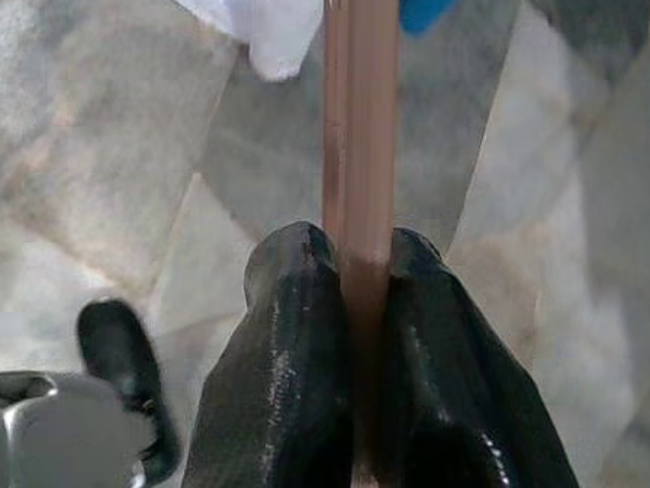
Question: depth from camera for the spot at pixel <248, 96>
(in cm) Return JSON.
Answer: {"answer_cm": 69.1}

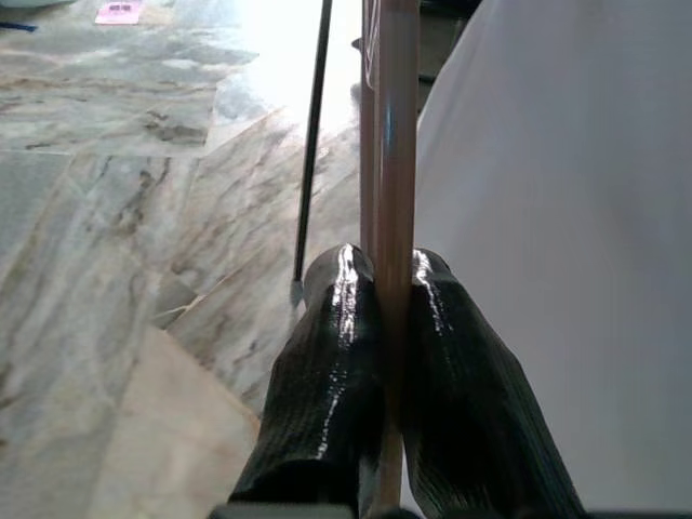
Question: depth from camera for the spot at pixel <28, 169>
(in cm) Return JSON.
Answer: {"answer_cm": 110.0}

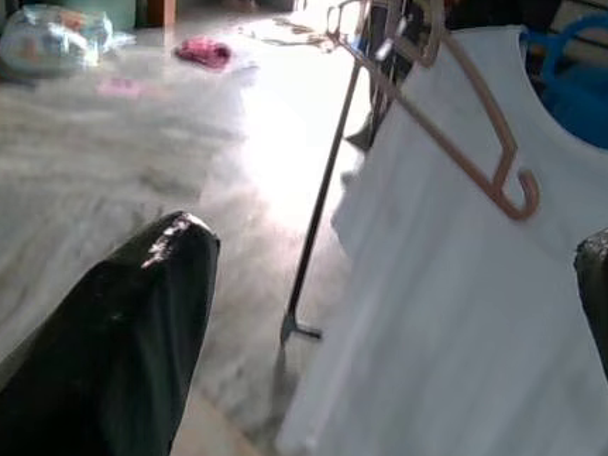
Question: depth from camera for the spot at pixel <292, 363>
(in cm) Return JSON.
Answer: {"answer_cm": 116.8}

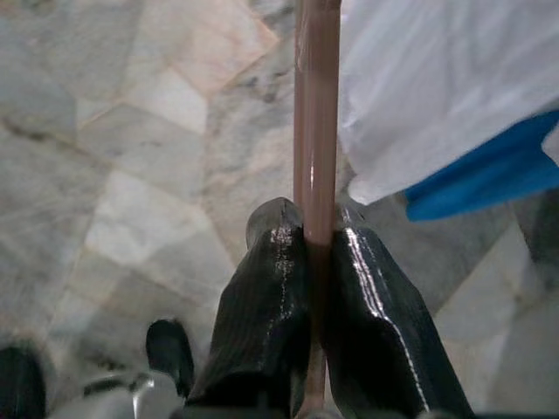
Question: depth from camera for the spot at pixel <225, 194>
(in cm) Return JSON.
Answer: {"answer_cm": 70.9}

